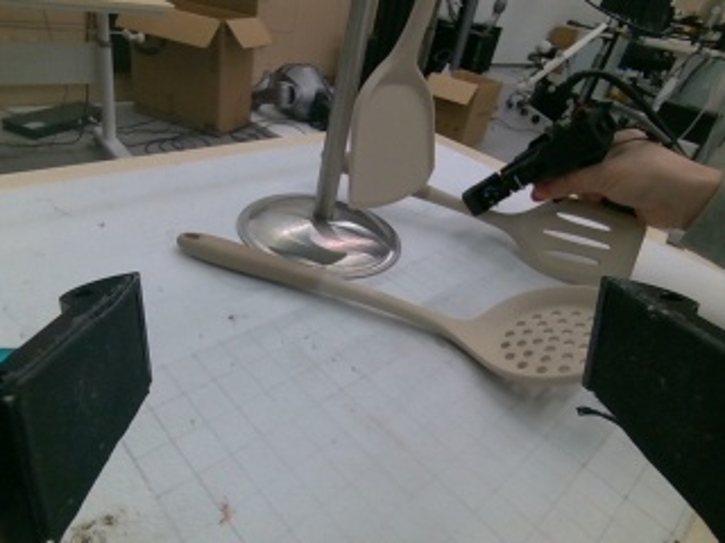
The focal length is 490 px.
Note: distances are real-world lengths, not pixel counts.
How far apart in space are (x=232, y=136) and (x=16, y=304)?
2206mm

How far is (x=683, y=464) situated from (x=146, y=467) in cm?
22.4

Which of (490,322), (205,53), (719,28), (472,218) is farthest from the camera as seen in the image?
(719,28)

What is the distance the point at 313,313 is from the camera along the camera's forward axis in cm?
35.2

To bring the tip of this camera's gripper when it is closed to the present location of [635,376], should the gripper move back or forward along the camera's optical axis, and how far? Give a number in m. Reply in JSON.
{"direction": "back", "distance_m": 0.031}

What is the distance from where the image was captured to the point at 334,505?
0.234 meters

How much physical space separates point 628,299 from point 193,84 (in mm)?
2466

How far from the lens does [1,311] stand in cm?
28.6

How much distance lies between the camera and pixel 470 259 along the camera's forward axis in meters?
0.471

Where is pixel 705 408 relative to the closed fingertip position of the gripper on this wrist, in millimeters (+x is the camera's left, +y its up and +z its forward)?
(-46, -11, -45)

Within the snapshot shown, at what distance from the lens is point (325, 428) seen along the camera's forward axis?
27.0cm

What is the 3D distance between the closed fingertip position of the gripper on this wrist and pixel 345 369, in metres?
0.205

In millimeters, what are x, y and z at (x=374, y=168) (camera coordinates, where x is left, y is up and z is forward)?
(-8, 76, 364)

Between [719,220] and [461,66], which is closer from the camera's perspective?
[719,220]

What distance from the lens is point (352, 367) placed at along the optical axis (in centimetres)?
31.6

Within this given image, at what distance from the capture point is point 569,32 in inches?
141.77

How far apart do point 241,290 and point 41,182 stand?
23.8 centimetres

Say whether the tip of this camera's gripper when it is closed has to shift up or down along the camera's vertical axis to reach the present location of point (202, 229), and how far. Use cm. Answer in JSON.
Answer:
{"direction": "up", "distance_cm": 4.4}

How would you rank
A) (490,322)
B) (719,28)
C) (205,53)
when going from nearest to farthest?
(490,322) → (205,53) → (719,28)

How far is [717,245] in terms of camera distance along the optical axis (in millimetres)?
425

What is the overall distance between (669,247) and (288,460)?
541 millimetres

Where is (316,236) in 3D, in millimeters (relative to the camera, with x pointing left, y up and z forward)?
(42, 31, 436)

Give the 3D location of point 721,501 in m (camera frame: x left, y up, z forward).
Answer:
(-0.045, -0.029, 0.066)

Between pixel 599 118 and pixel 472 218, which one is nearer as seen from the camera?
pixel 599 118

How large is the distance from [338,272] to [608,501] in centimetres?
23.1

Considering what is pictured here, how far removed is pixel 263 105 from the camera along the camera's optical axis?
2.701 metres

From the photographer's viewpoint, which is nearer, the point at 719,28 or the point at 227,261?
the point at 227,261
